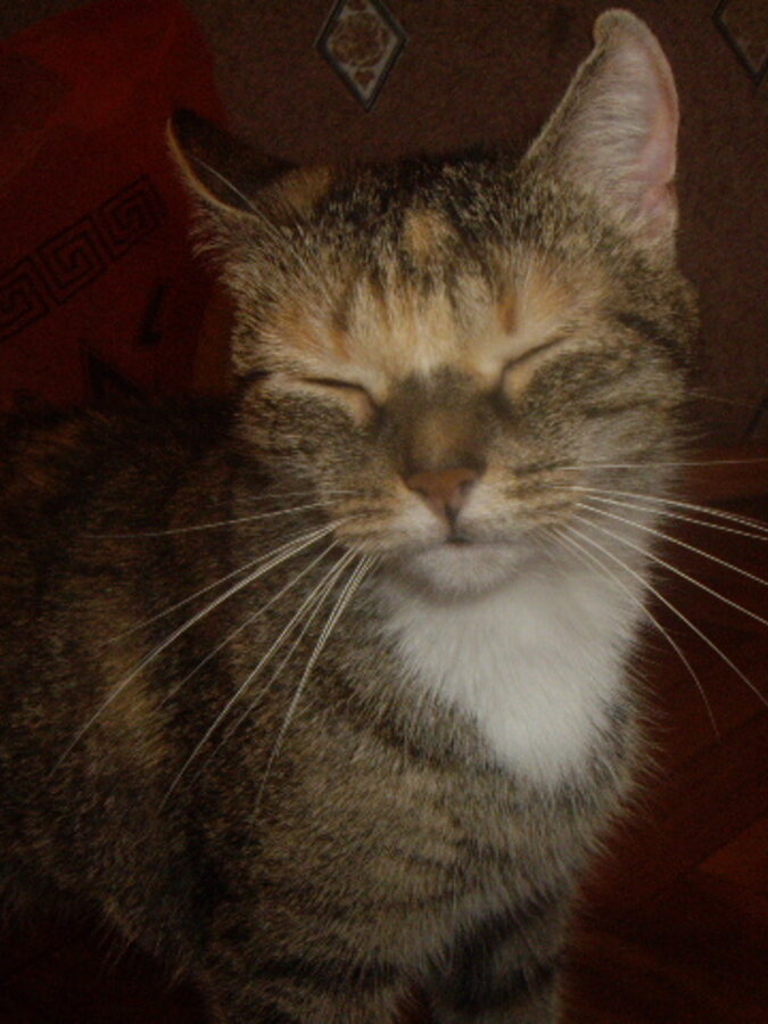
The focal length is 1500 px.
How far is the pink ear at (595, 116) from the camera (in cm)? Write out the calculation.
Edge pixels: (634, 14), (635, 245)
Actual size ≈ 5.8 cm
Apparent size = √((635 − 634)² + (245 − 14)²) = 231 px
Distance = focal length × actual size / apparent size = 1500 × 5.8 / 231 = 37.7 cm
